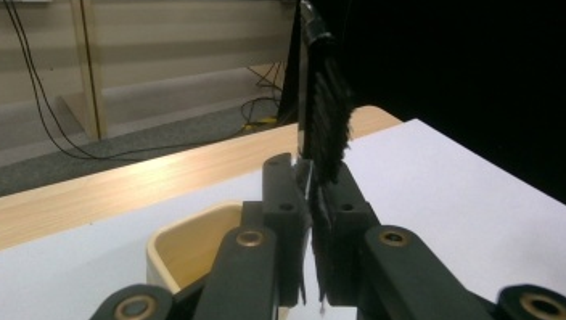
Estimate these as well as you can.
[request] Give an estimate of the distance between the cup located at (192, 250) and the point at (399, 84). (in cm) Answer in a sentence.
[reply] A string stretched from the cup located at (192, 250) to the point at (399, 84) would measure 122.1 cm.
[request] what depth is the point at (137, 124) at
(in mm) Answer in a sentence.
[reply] Measured from the camera, the point at (137, 124) is 1624 mm away.
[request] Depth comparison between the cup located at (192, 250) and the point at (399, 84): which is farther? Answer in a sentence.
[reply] Between the cup located at (192, 250) and the point at (399, 84), the object deeper in the scene is the point at (399, 84).
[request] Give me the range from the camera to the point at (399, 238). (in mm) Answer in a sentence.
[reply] The distance between the lens and the point at (399, 238) is 72 mm.
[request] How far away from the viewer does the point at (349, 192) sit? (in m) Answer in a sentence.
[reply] The camera sees the point at (349, 192) at a depth of 0.085 m.
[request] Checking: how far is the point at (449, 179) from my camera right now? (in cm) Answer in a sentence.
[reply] The camera sees the point at (449, 179) at a depth of 54.3 cm.
